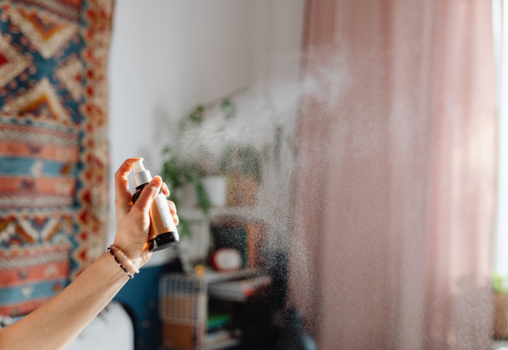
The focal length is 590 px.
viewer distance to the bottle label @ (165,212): 91.2 centimetres
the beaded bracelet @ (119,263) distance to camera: 91.3 centimetres
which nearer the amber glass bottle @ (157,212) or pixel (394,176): the amber glass bottle @ (157,212)
